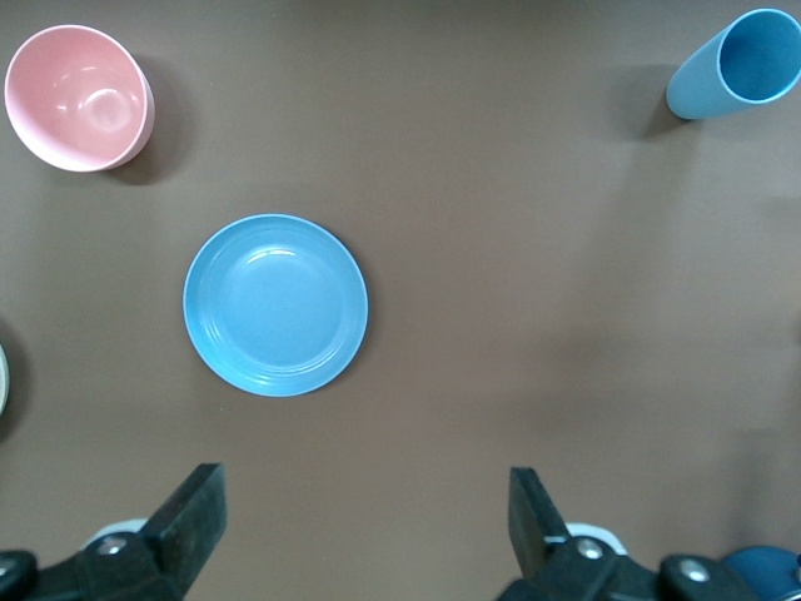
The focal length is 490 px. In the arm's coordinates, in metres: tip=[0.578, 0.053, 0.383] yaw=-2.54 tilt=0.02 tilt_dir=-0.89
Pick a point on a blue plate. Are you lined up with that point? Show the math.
Blue plate: at (273, 291)
Spot straight below the gripper: (391, 324)
Error right in the image ≈ -0.130 m
Error up in the image ≈ 0.039 m
Image right, in the arm's axes = (cos(yaw), sin(yaw)) = (cos(-2.54), sin(-2.54)) = (-0.824, -0.566)
Image up, in the arm's axes = (-sin(yaw), cos(yaw)) = (0.566, -0.824)
Move = error right × image right + error up × image up = -0.130 × (-0.824, -0.566) + 0.039 × (0.566, -0.824) = (0.129, 0.041) m
Target = tip + move = (0.578, 0.053) + (0.129, 0.041) = (0.707, 0.094) m
Distance to move = √(0.129² + 0.041²) = 0.135 m
Lined up (within 0.02 m)? 0.135 ≥ 0.02, so no
